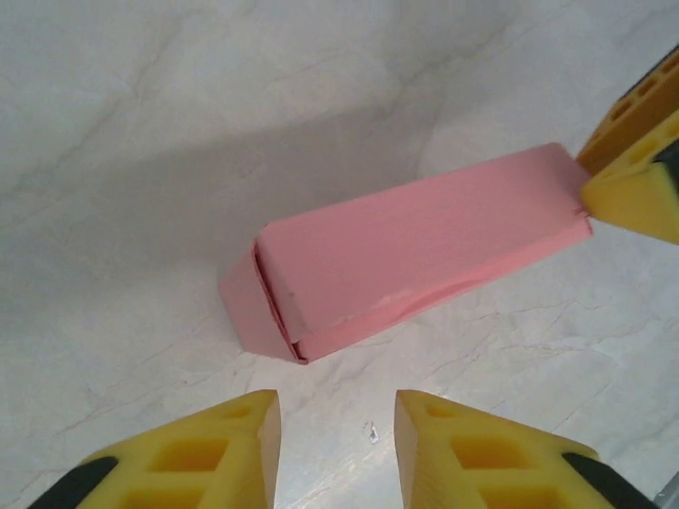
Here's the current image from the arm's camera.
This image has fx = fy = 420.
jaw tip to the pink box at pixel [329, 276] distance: 1.8 in
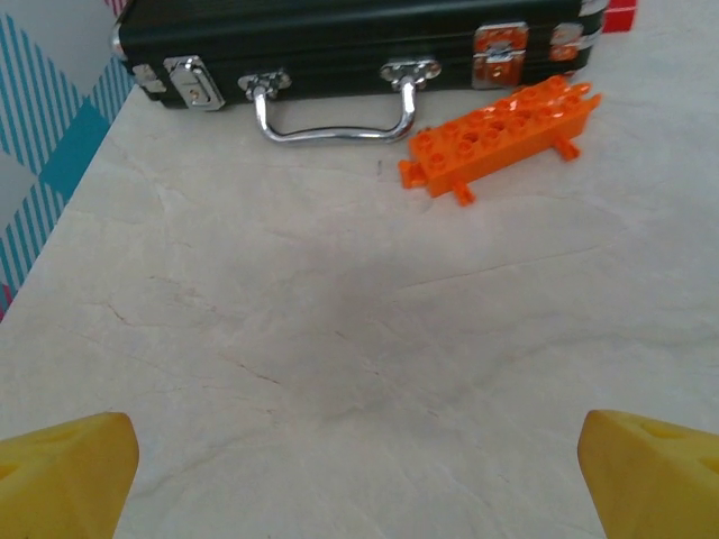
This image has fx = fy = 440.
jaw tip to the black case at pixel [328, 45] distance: 9.5 in
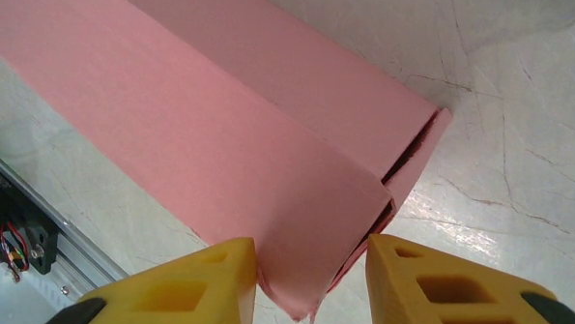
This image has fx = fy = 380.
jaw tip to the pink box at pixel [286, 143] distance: 1.1 in
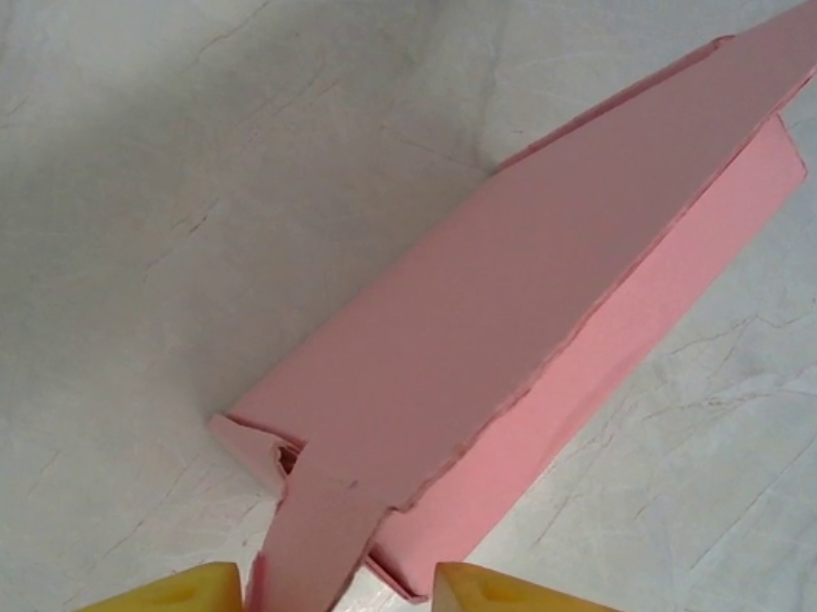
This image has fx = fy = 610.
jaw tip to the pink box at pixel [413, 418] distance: 1.2 in
